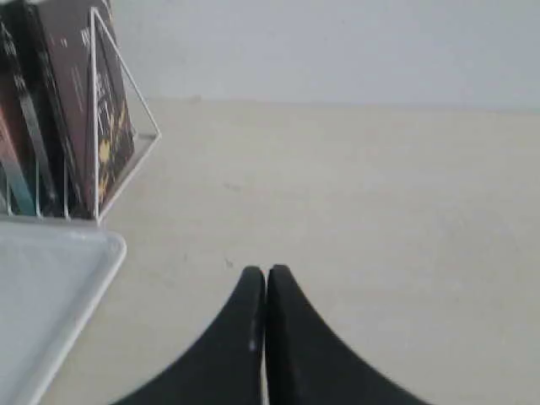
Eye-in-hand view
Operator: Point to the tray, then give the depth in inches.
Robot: (42, 296), 13.8 inches
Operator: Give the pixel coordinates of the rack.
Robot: (95, 110)
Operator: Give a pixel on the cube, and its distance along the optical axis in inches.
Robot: not visible
